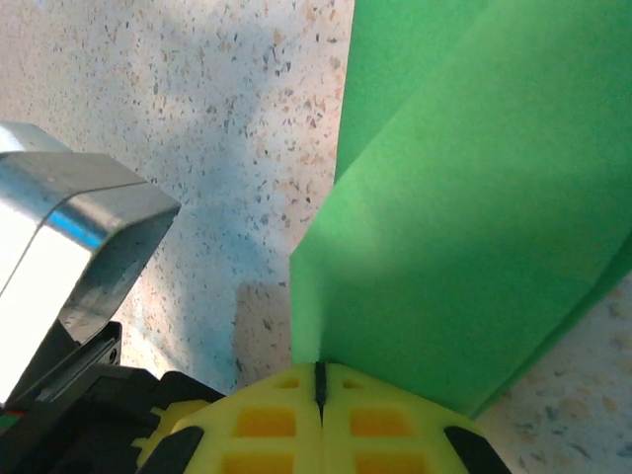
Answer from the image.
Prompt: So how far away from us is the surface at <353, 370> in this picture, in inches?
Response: The depth is 3.3 in.

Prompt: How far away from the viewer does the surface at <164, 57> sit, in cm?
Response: Roughly 15.3 cm from the viewpoint.

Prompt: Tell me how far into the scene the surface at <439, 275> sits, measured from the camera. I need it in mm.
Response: It's 68 mm away.

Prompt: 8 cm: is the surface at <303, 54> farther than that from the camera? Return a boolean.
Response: True

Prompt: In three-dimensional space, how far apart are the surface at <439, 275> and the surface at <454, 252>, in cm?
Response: They're about 0.5 cm apart.

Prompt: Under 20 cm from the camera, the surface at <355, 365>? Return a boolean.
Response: True

